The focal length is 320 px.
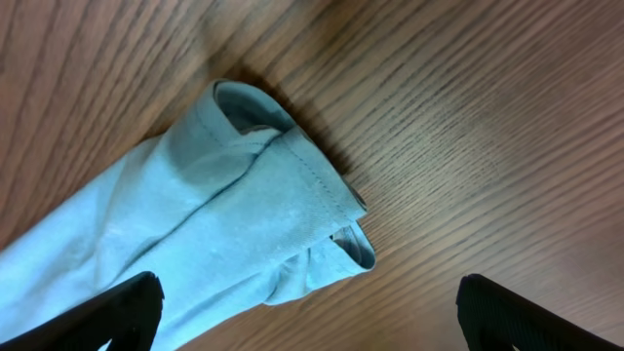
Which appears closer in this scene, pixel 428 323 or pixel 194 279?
pixel 194 279

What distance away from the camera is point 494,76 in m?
0.143

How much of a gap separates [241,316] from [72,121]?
0.601ft

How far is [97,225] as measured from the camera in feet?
0.587

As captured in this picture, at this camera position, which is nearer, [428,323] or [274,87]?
[274,87]

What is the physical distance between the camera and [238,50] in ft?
0.445

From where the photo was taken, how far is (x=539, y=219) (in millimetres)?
195

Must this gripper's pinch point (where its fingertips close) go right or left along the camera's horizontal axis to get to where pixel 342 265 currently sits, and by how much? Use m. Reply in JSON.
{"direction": "right", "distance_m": 0.020}

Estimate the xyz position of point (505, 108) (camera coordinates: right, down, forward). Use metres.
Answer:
(0.095, -0.032, 0.152)

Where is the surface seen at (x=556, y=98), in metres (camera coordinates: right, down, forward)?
(0.118, -0.036, 0.149)

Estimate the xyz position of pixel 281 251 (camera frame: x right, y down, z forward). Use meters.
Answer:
(-0.013, 0.037, 0.153)

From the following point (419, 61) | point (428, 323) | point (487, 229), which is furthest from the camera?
point (428, 323)

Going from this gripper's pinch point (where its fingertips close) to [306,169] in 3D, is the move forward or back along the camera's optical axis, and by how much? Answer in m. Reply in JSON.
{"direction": "forward", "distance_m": 0.038}

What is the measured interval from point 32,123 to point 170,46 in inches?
3.34

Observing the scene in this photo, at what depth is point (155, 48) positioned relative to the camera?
0.134 meters

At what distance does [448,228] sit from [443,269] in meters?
0.041

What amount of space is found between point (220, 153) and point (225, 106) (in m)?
0.024

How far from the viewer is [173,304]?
0.185 meters

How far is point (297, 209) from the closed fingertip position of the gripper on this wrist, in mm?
50

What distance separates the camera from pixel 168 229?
15.8 centimetres

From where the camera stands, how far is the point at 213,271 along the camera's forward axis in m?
0.165

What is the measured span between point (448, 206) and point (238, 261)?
0.124m

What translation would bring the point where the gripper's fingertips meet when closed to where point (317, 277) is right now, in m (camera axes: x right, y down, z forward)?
(0.005, 0.031, 0.108)

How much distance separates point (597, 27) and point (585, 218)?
12.0 centimetres

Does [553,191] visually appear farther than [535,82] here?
Yes

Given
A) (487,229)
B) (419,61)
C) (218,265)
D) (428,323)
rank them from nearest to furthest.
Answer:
(419,61) < (218,265) < (487,229) < (428,323)

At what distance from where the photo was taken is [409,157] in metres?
0.168
